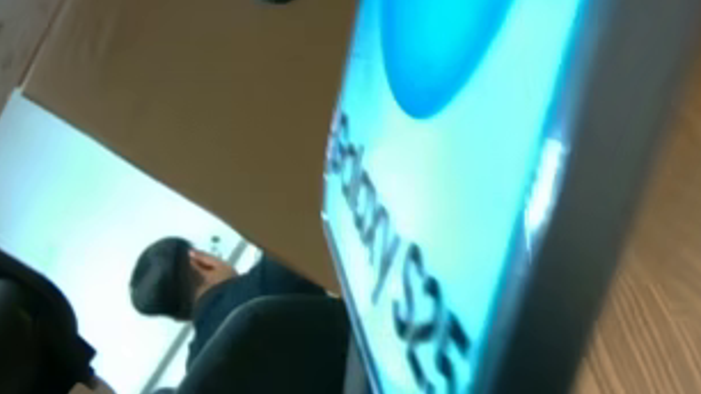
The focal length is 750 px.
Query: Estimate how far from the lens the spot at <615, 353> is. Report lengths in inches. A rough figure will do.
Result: 23 inches.
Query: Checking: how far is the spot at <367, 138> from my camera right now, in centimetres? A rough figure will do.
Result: 8 centimetres.
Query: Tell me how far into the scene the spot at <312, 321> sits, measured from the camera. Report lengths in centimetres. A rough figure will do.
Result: 141 centimetres.
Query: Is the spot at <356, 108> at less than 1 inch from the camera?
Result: No.
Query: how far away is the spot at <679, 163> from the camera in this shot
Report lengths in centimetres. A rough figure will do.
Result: 66 centimetres.
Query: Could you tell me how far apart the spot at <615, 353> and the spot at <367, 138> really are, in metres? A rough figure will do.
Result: 0.56 metres.
